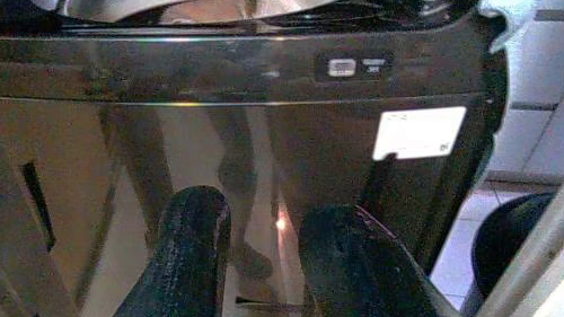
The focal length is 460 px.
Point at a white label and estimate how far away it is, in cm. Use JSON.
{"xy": [420, 132], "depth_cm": 31.5}
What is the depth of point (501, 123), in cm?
32.2
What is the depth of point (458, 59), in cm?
28.4
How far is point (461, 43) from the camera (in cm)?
28.1
